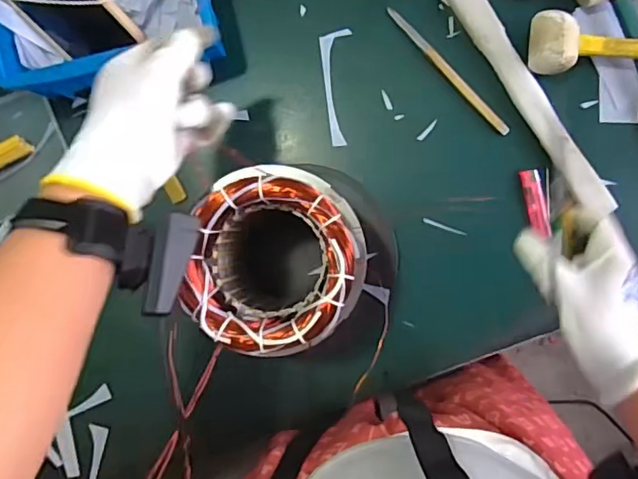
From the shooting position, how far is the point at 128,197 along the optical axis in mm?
366

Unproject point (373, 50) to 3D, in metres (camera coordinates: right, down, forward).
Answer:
(0.060, -0.207, 0.576)

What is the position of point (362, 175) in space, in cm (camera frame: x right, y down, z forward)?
(4.9, -7.0, 58.3)

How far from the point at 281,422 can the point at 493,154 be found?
0.357 metres

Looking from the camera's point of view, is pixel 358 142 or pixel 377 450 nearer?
pixel 377 450

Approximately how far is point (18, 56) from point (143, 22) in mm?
117

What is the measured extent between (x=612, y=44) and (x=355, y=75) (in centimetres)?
27.3

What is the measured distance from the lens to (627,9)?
1.731 feet

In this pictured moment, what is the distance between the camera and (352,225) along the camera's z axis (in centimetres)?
44.4

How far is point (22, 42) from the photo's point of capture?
55.1cm

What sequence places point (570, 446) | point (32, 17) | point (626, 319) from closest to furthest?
1. point (626, 319)
2. point (570, 446)
3. point (32, 17)

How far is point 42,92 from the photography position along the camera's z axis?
0.603 meters

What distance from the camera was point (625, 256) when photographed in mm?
382

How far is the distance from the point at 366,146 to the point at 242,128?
134mm

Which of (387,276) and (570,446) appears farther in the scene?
(387,276)

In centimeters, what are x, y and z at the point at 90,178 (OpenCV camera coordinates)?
(-13.7, -3.8, 35.4)

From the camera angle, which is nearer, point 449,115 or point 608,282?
point 608,282

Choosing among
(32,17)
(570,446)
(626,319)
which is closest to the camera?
(626,319)

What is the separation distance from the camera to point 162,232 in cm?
37.5

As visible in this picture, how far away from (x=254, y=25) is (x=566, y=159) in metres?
0.366

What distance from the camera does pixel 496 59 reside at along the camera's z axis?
55.2 cm

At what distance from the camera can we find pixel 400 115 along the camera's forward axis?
0.576 metres

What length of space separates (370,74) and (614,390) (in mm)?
387
